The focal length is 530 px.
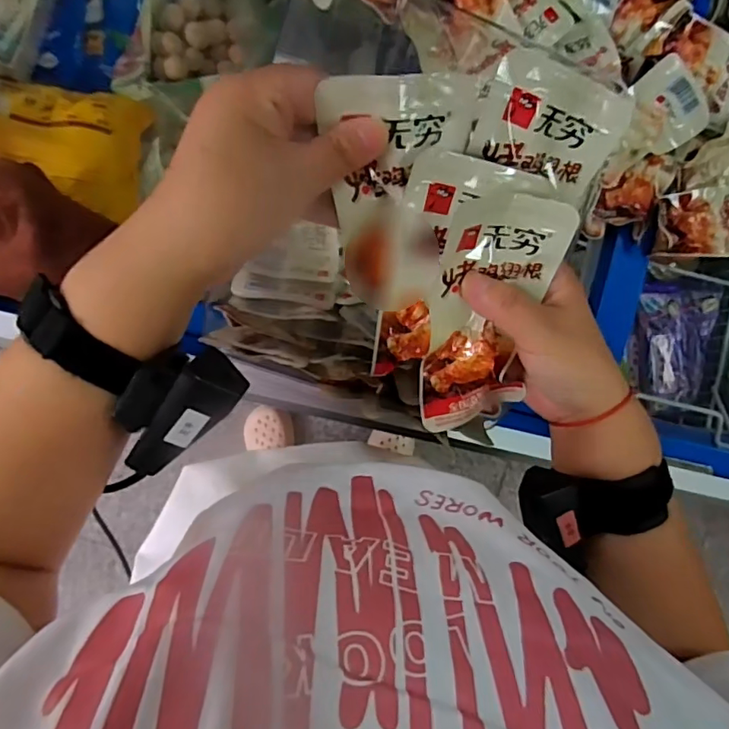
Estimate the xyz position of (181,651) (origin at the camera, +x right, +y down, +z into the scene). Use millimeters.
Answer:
(-60, 95, 173)

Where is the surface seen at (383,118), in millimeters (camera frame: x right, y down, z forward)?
(10, -116, 261)

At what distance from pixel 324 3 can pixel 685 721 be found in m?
0.577

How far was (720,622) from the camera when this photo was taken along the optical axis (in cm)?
32.6

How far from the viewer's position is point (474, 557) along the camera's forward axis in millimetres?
230

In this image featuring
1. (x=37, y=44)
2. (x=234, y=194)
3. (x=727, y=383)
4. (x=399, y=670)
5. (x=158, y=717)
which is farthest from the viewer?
(x=727, y=383)

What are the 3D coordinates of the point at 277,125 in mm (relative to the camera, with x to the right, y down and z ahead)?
(-39, -107, 251)

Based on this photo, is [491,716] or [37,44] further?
[37,44]

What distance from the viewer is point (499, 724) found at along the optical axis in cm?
17.2

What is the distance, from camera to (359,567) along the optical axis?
0.213 m

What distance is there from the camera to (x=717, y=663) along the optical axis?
0.272 meters

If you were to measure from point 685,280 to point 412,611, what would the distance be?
74.0 cm

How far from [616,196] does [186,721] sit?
1.782 feet

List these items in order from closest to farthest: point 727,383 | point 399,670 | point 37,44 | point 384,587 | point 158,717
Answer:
point 158,717 → point 399,670 → point 384,587 → point 37,44 → point 727,383

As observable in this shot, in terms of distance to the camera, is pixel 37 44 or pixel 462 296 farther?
pixel 37 44

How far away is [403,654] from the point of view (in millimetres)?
187

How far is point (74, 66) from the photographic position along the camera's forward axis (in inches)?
26.11

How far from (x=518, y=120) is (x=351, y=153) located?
8.9cm

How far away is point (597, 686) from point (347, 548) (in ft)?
0.351

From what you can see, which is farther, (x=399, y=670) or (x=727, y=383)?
(x=727, y=383)

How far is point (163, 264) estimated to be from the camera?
242 millimetres

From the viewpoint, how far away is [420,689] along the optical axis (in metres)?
0.179

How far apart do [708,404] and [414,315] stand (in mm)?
617
